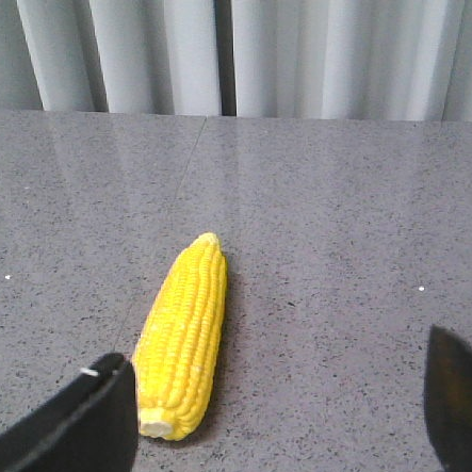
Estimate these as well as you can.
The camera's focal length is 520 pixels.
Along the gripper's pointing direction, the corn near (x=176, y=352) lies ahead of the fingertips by 6.5 in.
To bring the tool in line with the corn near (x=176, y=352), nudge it left.
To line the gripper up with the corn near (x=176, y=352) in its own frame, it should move 2.4 in left and 3.8 in down.
